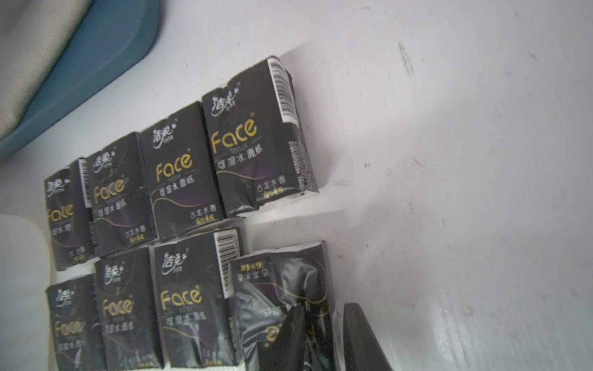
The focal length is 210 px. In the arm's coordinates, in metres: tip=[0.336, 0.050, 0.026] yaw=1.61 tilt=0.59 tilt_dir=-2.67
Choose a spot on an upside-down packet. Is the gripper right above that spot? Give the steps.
Upside-down packet: at (282, 286)
Going straight down, the gripper lands at: (310, 311)
Gap right in the picture ≈ -0.010 m
Gap up in the picture ≈ 0.013 m
Picture right, in the arm's axes = (cos(yaw), sin(yaw)) = (cos(1.61), sin(1.61)) = (-0.039, 0.999)
Picture up, in the arm's axes = (-sin(yaw), cos(yaw)) = (-0.999, -0.039)
Move = gap right × picture right + gap up × picture up = -0.010 × (-0.039, 0.999) + 0.013 × (-0.999, -0.039) = (-0.013, -0.010) m
Goal = tip + move = (0.336, 0.050) + (-0.013, -0.010) = (0.323, 0.040) m
Length of the move = √((-0.013)² + (-0.010)²) = 0.016 m
Lined up (within 0.02 m)? 0.016 < 0.02, so yes
